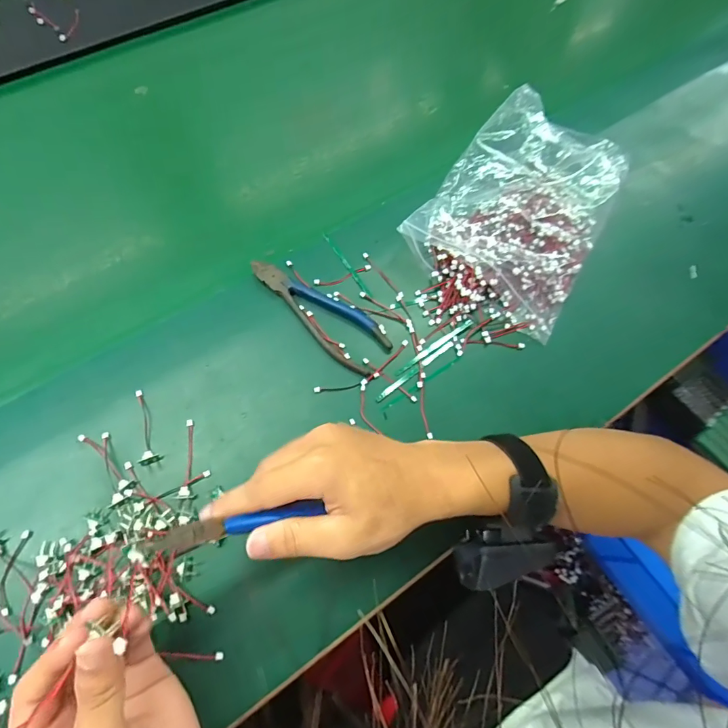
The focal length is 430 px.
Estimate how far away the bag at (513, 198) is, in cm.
42.0
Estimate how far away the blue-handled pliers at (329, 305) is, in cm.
38.6
